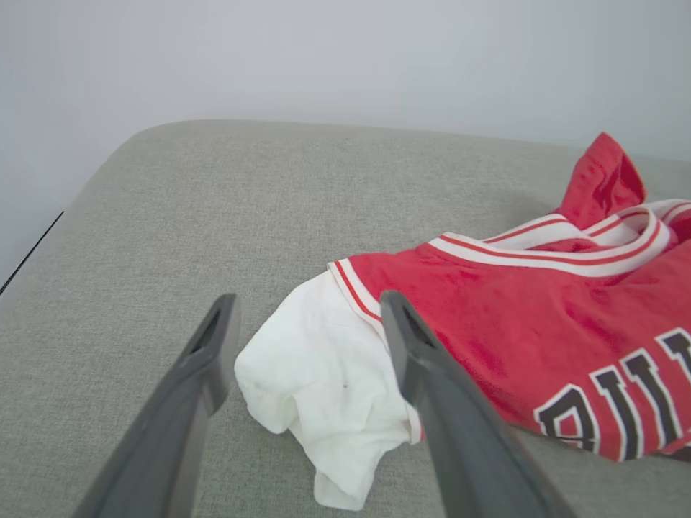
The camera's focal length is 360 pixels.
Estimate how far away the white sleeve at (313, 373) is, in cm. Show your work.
Actual span ≈ 9.4 cm
Opposite edges: (271, 317), (378, 459)
Span in pixels = √((378 − 271)² + (459 − 317)²) = 178 px
Distance from the camera = focal length × actual span / span in pixels = 360 × 9.4 / 178 = 19.0 cm
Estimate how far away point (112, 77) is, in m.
0.540
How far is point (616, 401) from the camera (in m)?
0.158
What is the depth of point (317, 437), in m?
0.173
